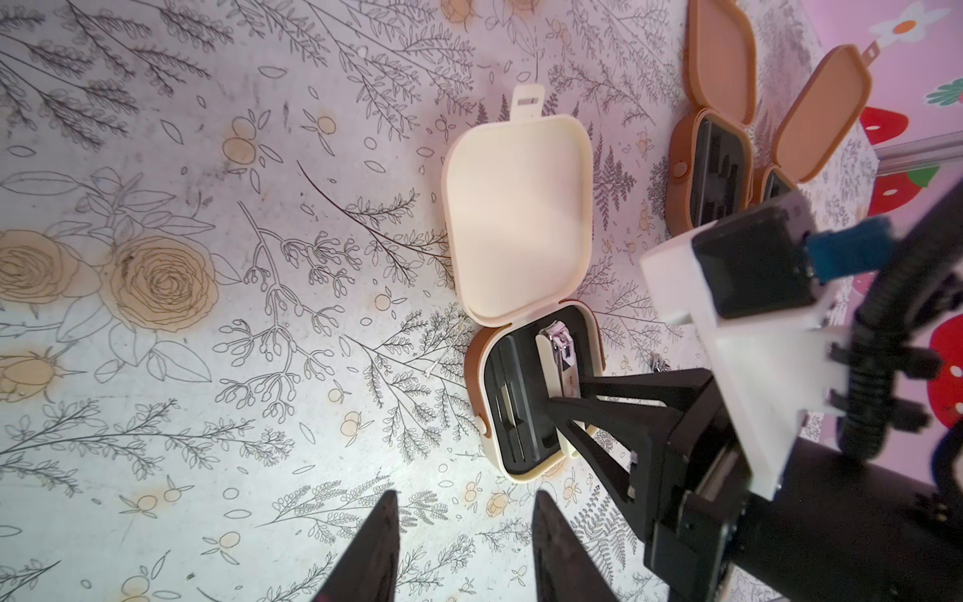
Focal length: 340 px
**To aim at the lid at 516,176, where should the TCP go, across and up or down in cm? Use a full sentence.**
Getting the TCP in line with the lid at 516,176 takes 3 centimeters to the right and 6 centimeters up.

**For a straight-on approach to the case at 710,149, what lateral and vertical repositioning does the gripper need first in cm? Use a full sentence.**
Aiming the tool tip at the case at 710,149 without moving forward requires 21 centimeters to the right and 7 centimeters up.

